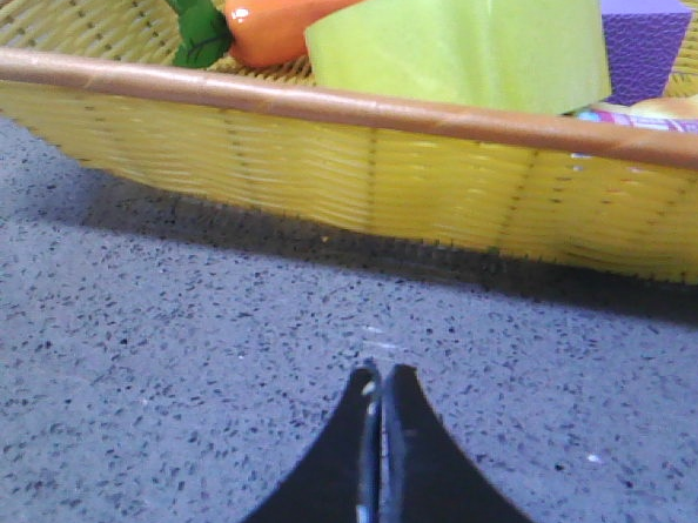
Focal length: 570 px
Operator: closer to the fingertips — the purple block at <646, 21> or the yellow basket at <617, 199>?
(A) the purple block
(B) the yellow basket
Robot: B
Operator: Toward the orange carrot at <270, 15> in the image: is the yellow basket at <617, 199> moved up or down?
(A) down
(B) up
Robot: B
Operator: Direction check: does moving the orange carrot at <270, 15> to the yellow basket at <617, 199> mean going left or right in the image?
(A) right
(B) left
Robot: A
Operator: Look at the orange carrot at <270, 15>. Is the yellow basket at <617, 199> farther from the camera than that, or closer?
(A) farther
(B) closer
Robot: B
